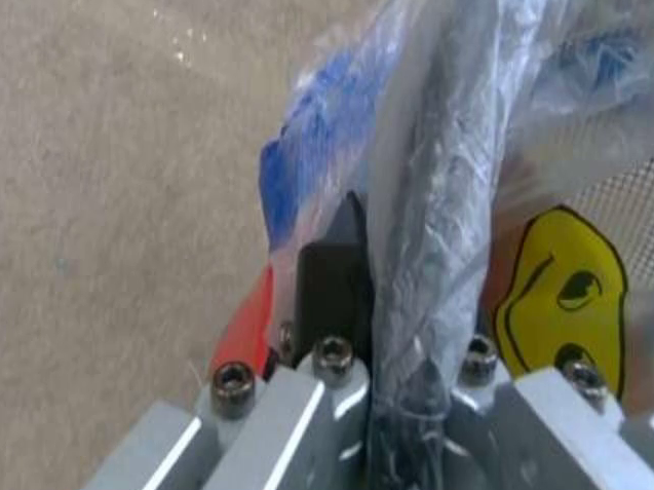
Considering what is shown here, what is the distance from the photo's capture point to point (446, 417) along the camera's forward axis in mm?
99

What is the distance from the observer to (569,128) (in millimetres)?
143

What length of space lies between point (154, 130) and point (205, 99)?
0.052 m

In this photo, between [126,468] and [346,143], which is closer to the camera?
[126,468]

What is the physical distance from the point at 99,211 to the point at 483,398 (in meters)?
0.350

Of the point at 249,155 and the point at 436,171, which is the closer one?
the point at 436,171

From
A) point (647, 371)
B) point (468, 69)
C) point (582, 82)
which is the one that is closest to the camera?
point (468, 69)

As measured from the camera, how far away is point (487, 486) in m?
0.097

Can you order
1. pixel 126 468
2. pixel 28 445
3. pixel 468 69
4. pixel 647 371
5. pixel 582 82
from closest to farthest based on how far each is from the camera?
pixel 126 468 < pixel 468 69 < pixel 582 82 < pixel 647 371 < pixel 28 445

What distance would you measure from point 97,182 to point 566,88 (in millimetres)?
350

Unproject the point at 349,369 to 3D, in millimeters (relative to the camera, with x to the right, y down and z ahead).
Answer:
(4, 18, 100)

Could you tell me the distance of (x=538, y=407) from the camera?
0.081 m

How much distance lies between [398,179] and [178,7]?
42.2 cm

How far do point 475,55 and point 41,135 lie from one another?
379 mm

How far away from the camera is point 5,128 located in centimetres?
37.3

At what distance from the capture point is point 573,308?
21.2cm

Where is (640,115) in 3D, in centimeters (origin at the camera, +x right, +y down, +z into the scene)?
(9.1, -2.8, 14.5)

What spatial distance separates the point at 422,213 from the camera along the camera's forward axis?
0.320 feet

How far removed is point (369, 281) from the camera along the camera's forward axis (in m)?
0.115

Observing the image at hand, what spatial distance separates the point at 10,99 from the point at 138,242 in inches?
5.07

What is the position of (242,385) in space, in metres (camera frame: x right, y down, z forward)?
(-0.016, 0.020, 0.094)

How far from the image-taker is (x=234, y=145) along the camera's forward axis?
439mm

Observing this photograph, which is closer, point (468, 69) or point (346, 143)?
point (468, 69)
